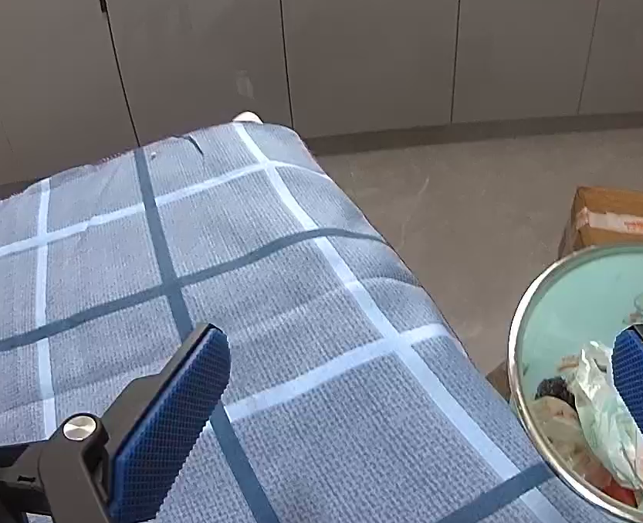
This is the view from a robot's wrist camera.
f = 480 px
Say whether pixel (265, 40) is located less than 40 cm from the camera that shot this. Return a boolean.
False
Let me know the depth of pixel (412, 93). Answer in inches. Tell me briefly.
Looking through the camera, pixel (412, 93) is about 45.2 in away.
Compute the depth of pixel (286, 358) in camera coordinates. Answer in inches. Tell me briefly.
The depth of pixel (286, 358) is 10.5 in.
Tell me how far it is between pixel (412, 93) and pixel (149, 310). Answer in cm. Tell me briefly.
The distance separating pixel (412, 93) and pixel (149, 310) is roughly 102.3 cm.
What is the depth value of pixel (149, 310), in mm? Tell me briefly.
Pixel (149, 310) sits 299 mm from the camera.
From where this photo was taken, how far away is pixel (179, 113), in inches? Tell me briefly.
Pixel (179, 113) sits 44.7 in from the camera.
